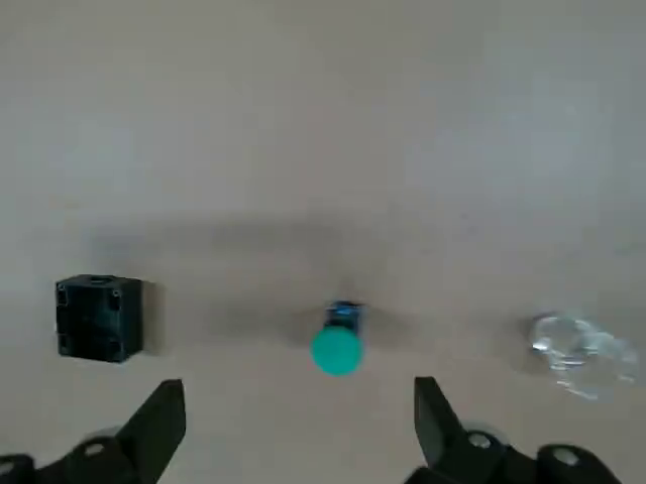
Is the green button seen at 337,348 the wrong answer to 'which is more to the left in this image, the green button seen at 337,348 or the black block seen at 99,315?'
yes
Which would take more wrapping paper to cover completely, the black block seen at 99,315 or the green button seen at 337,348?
the black block
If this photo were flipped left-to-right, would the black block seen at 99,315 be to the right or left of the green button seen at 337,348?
right
